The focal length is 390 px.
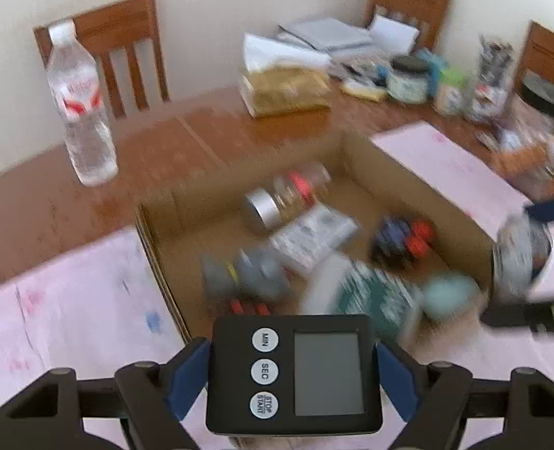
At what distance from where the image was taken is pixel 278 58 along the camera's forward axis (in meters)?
0.548

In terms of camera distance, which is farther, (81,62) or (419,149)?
(419,149)

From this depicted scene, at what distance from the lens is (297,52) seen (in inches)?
20.75

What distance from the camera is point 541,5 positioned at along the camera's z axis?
819 mm

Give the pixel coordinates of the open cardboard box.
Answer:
(158, 243)

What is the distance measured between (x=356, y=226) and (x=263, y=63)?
0.329 metres

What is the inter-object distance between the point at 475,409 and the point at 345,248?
0.933 ft

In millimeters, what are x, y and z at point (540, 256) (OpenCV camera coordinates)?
(152, 16, 186)

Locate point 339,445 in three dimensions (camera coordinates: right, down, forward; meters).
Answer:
(0.043, 0.154, 0.236)

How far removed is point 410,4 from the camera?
1220mm

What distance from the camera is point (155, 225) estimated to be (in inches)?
14.19

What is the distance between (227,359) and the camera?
0.132m

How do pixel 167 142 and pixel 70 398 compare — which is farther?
pixel 167 142

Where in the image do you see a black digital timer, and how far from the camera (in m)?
(294, 381), 0.125 m

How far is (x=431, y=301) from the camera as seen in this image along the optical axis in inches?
11.56

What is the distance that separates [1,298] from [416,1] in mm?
1479

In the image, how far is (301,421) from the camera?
117 millimetres

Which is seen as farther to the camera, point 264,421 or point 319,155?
point 319,155

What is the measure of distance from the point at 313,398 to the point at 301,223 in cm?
25.9
